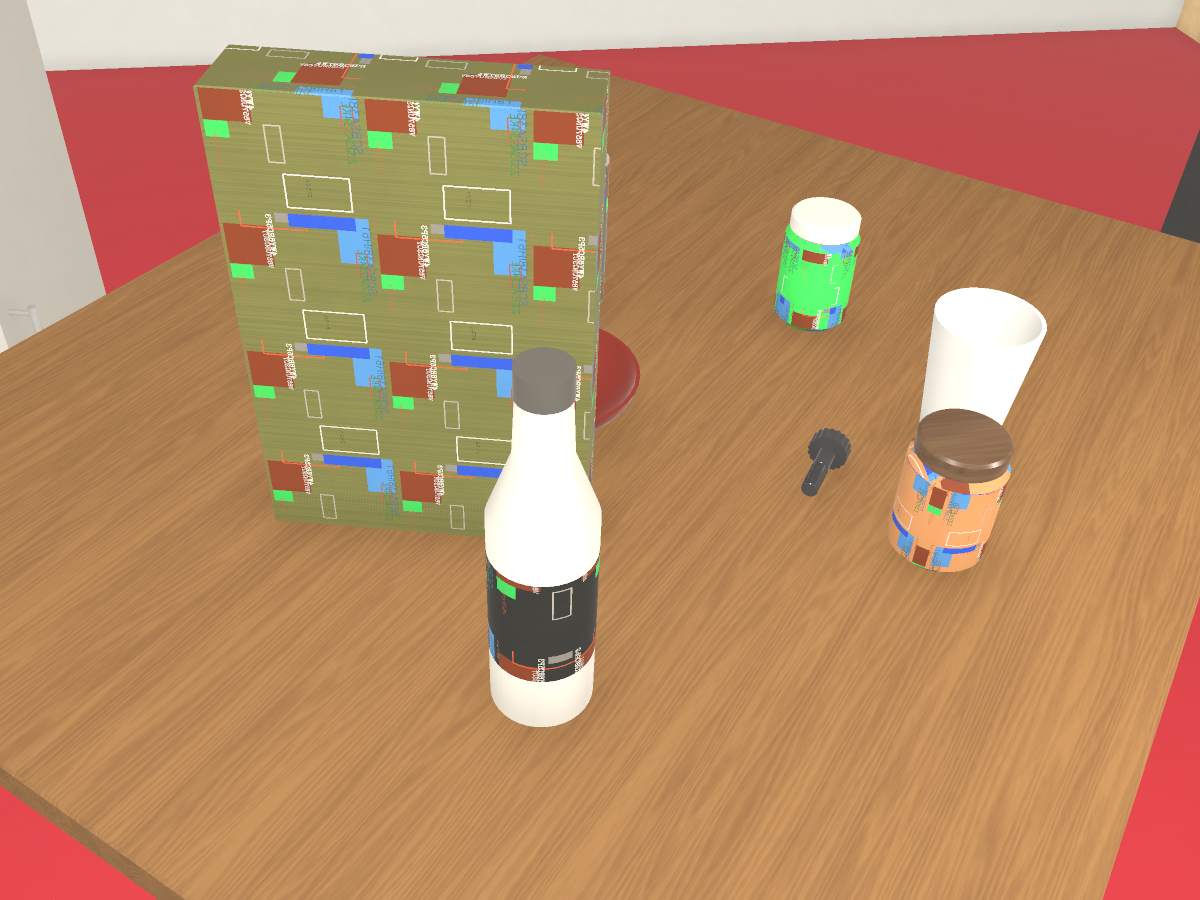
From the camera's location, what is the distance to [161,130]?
307.0 cm

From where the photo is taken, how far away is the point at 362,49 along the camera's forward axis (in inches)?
135.98

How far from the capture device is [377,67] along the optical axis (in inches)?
24.63

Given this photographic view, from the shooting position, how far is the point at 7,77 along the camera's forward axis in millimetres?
1480

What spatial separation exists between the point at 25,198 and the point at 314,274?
107.3 cm

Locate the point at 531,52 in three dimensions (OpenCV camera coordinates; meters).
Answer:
(-0.204, -1.185, 3.553)

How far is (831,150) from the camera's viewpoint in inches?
49.23

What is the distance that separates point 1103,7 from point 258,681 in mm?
3932

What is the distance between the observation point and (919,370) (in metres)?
0.954

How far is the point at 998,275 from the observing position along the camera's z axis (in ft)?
3.510

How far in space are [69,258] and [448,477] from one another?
1160mm

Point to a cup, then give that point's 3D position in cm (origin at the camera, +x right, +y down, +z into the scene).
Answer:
(977, 364), at (25.3, -5.7, 79.8)

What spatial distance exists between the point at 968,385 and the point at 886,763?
0.279 meters

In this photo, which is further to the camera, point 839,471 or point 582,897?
point 839,471

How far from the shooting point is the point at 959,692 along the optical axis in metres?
0.705

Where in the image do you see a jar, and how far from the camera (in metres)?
(817, 263), 0.942 metres

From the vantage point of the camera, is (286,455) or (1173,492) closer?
(286,455)

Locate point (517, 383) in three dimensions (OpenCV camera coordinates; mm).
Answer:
(-38, -30, 544)

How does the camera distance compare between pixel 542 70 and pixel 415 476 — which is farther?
pixel 415 476
